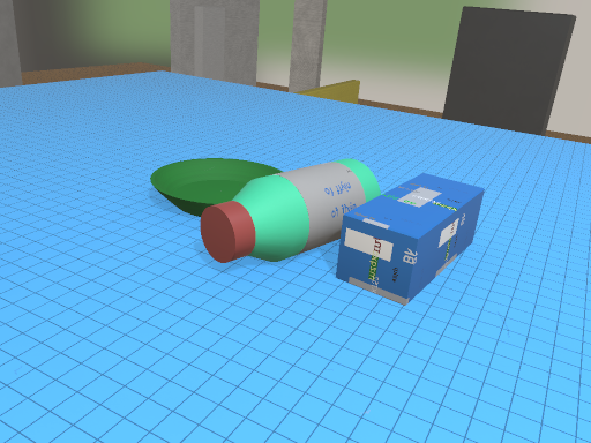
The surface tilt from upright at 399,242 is 0°.
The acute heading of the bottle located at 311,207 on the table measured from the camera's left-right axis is 44°.
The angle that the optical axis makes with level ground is 23°.
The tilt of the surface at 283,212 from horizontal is 61°.
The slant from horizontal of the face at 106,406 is 0°.
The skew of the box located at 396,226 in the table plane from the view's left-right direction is 54°.
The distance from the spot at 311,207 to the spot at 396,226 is 0.05 m.
